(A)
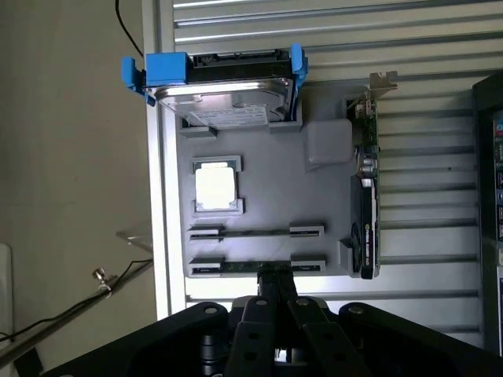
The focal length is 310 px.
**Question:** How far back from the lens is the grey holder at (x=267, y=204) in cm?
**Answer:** 34.1

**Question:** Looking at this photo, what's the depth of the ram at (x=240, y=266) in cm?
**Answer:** 33.3

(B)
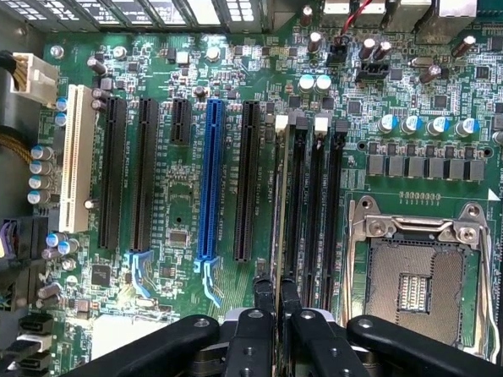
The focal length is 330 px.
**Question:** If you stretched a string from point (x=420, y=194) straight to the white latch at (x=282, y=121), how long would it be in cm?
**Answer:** 8.6

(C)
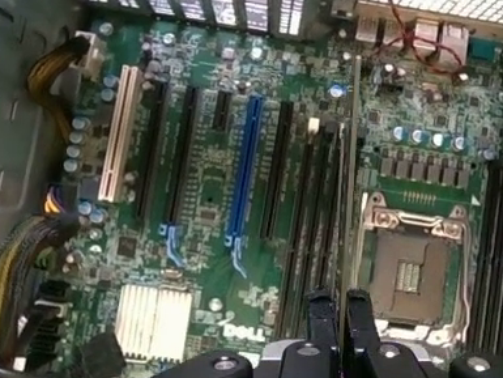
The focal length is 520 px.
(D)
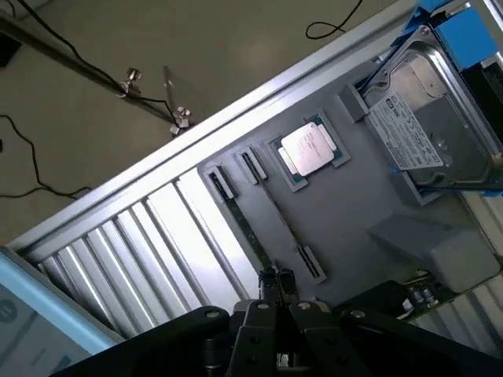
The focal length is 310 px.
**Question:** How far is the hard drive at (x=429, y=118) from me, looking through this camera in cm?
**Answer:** 19.1

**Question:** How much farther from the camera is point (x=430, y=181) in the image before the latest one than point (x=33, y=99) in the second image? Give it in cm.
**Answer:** 13.4

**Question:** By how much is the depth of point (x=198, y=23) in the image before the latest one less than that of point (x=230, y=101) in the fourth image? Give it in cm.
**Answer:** 82.3

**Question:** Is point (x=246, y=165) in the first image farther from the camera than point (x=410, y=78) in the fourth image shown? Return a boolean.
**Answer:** true

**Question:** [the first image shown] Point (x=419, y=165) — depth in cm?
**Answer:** 33.6

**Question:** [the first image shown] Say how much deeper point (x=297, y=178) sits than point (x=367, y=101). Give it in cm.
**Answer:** 7.8

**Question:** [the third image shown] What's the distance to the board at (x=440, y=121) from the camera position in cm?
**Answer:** 33.4

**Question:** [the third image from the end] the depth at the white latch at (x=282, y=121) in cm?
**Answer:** 17.5

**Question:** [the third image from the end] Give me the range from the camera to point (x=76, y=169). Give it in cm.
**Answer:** 19.0

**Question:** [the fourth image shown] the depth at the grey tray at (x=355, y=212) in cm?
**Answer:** 30.3

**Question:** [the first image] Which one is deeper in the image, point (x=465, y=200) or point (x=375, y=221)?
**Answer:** point (x=465, y=200)

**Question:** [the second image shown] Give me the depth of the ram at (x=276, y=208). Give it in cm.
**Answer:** 18.8

